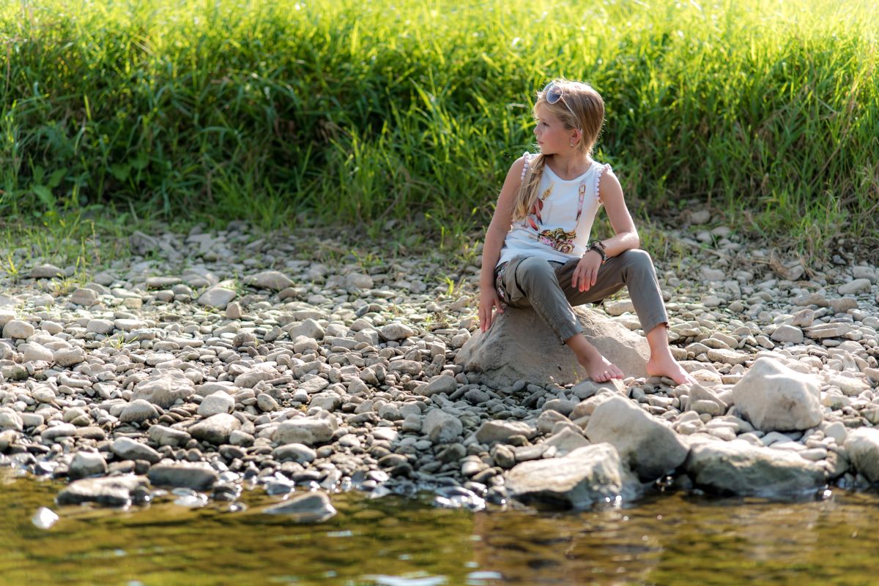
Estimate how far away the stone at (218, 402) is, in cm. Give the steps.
Edge pixels: (197, 408), (235, 400)
True size ≈ 13.7 cm
Apparent size = √((235 − 197)² + (408 − 400)²) = 39 px
Focal length ≈ 2100 px
Distance from the camera = focal length × true size / apparent size = 2100 × 13.7 / 39 = 737.7 cm
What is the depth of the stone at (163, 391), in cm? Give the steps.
Edge pixels: (131, 399), (183, 375)
True size ≈ 20.7 cm
Apparent size = √((183 − 131)² + (399 − 375)²) = 57 px
Distance from the camera = focal length × true size / apparent size = 2100 × 20.7 / 57 = 762.6 cm
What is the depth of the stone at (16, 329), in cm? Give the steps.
Edge pixels: (3, 328), (34, 332)
True size ≈ 13.6 cm
Apparent size = √((34 − 3)² + (332 − 328)²) = 31 px
Distance from the camera = focal length × true size / apparent size = 2100 × 13.6 / 31 = 921.3 cm
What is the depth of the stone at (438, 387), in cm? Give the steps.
Edge pixels: (413, 390), (457, 383)
True size ≈ 16.8 cm
Apparent size = √((457 − 413)² + (390 − 383)²) = 45 px
Distance from the camera = focal length × true size / apparent size = 2100 × 16.8 / 45 = 784.0 cm
